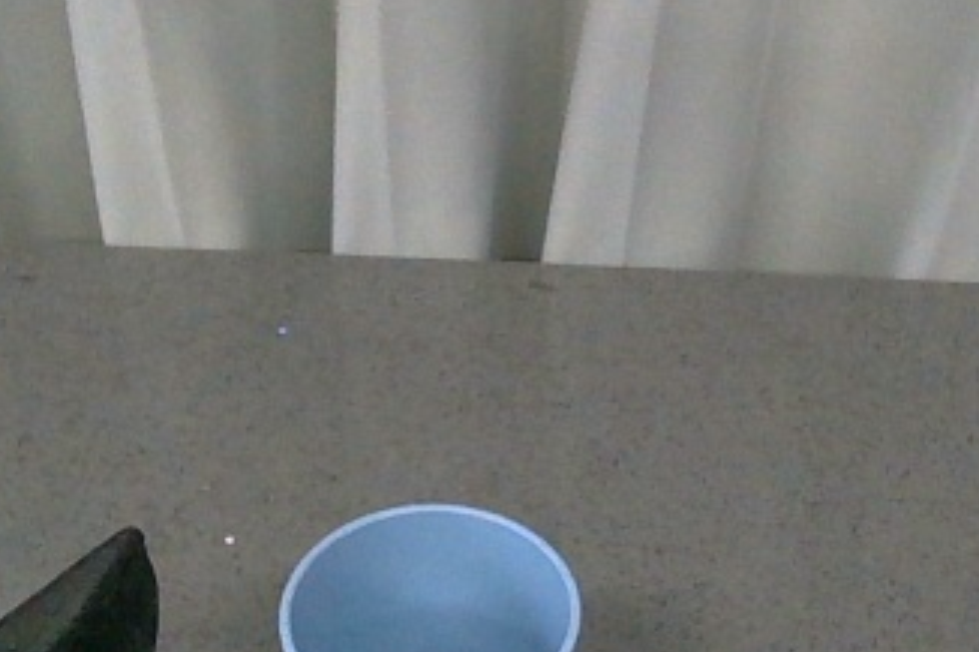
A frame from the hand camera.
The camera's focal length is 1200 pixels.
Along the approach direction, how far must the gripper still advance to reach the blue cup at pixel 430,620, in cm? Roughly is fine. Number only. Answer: 20
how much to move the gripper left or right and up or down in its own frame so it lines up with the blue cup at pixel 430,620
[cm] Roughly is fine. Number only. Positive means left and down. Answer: (4, 19)
